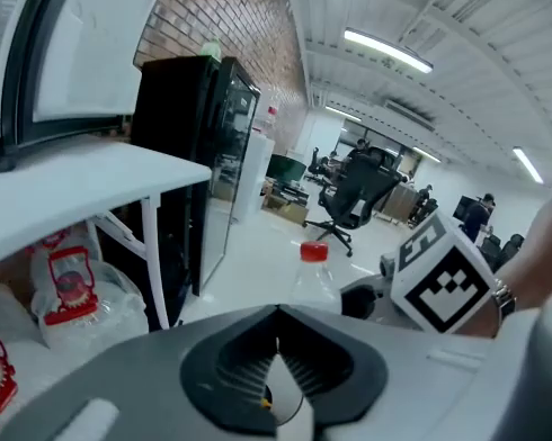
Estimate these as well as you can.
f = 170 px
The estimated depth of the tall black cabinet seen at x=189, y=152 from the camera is 0.529 meters.
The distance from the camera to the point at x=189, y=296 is 0.800 meters.
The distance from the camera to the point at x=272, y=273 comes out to 1.174 meters.
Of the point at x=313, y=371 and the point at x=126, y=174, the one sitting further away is the point at x=126, y=174.
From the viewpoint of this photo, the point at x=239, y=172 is 0.871 meters away.
